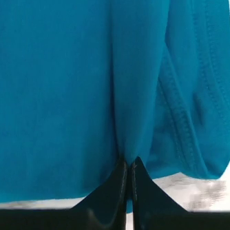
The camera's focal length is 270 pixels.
For this image, is the cloth at (x=16, y=77) less than 2 inches away from the camera? Yes or no?
No

For this image, is pixel (x=101, y=14) less than 9 inches away from the camera? Yes or no?
Yes

For this image, is pixel (x=17, y=213) less than 2 inches away from the camera? Yes or no?
Yes

For this image, is pixel (x=166, y=96) less than 12 inches away from the camera? Yes or no?
Yes

For this image, is pixel (x=119, y=188) less than 2 inches away from the camera? Yes or no?
No

For this image, is pixel (x=224, y=174) less than 10 inches away from the camera? Yes or no?
Yes

what depth is pixel (x=174, y=20) at
Answer in inches.
Approx. 5.3 inches

